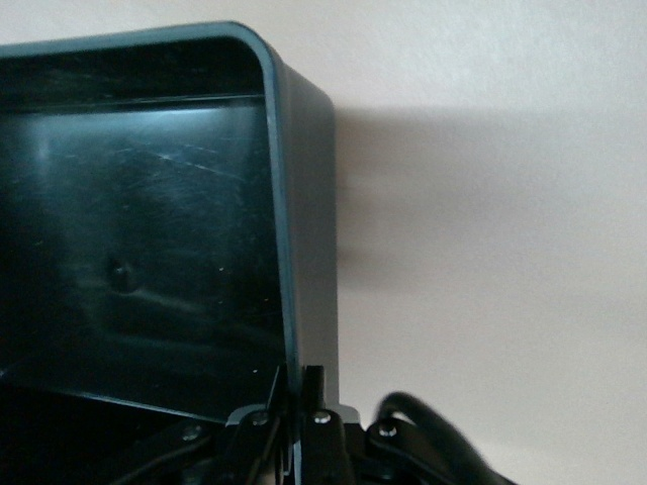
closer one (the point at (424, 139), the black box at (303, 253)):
black box at (303, 253)
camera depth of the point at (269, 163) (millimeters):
235
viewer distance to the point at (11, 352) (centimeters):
31.0
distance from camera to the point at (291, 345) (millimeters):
136
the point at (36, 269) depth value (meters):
0.299
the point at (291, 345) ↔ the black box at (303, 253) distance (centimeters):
3.2
